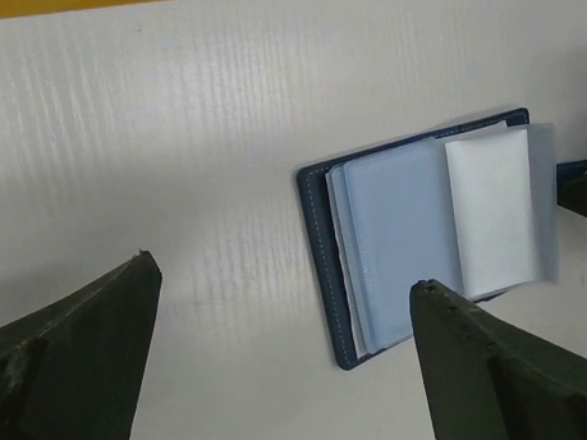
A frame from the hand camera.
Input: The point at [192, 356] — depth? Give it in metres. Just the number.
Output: 0.213
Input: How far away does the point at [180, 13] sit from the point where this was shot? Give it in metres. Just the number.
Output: 0.200
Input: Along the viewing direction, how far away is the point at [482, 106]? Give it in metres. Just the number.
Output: 0.286
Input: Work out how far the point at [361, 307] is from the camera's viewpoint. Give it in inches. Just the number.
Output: 9.7
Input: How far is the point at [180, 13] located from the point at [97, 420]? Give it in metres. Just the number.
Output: 0.155
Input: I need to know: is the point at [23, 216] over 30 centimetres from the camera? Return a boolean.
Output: False
